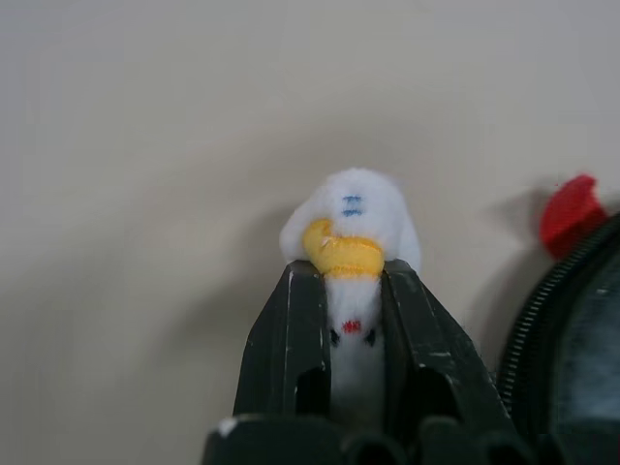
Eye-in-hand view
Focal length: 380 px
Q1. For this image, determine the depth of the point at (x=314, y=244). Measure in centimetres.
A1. 8.5 centimetres

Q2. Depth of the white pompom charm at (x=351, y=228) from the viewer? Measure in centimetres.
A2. 8.3 centimetres

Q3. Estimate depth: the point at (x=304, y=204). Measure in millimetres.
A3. 93 millimetres

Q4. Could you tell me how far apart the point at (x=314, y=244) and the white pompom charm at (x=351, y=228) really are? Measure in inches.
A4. 0.4 inches

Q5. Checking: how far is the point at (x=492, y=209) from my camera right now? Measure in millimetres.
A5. 126 millimetres

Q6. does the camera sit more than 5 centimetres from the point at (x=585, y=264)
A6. yes

